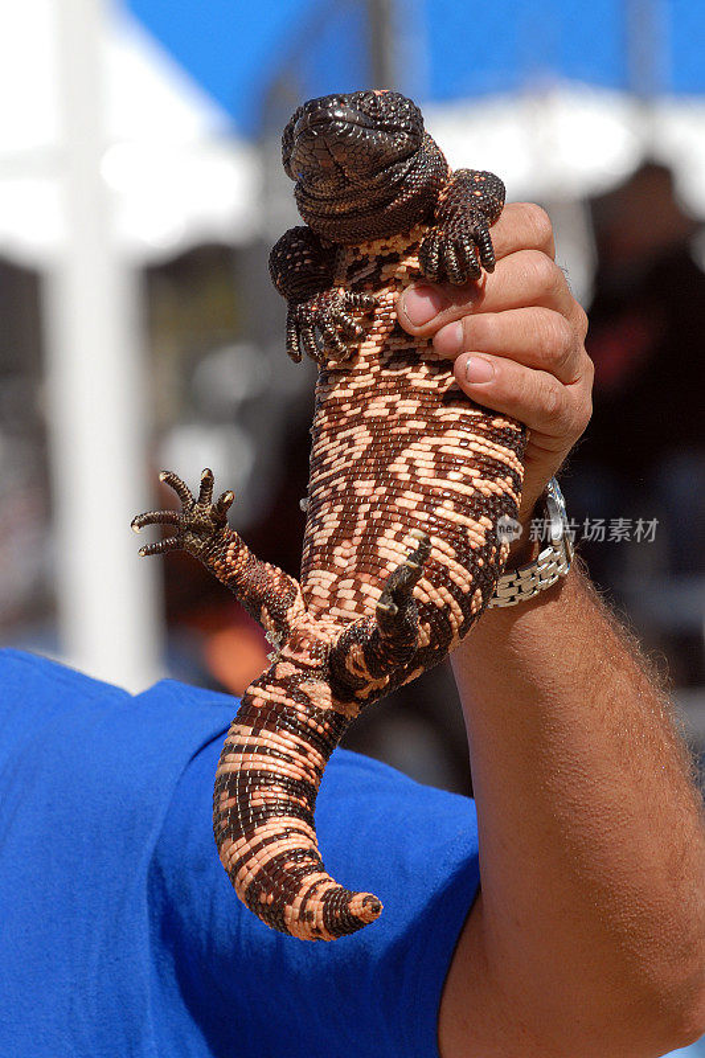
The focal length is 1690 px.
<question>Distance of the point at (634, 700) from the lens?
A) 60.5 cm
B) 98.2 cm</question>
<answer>B)</answer>
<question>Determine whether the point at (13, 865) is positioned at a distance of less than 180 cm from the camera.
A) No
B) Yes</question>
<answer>B)</answer>
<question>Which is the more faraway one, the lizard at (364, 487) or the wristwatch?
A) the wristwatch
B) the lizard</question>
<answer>A)</answer>
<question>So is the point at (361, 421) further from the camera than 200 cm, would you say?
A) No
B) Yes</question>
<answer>A)</answer>
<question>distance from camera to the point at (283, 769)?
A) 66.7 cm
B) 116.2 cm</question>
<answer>A)</answer>
